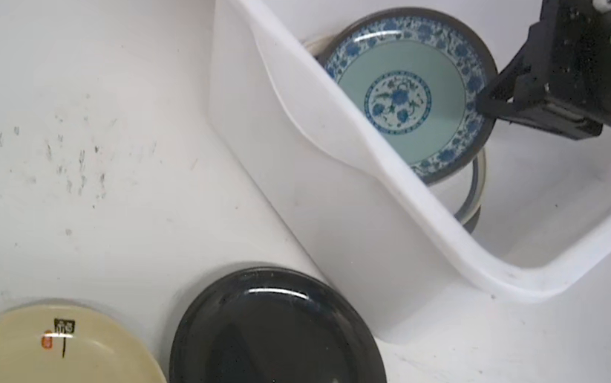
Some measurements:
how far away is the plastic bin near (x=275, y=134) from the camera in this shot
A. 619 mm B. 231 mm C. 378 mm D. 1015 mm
C. 378 mm
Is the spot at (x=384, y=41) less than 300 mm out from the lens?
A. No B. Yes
A. No
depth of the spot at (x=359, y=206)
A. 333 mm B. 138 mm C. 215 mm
A. 333 mm
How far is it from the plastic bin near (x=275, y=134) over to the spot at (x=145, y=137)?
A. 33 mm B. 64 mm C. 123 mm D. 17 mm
C. 123 mm
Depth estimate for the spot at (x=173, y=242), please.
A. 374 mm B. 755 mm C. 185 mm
A. 374 mm
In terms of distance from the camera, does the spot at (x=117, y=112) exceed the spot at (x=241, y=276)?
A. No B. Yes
B. Yes
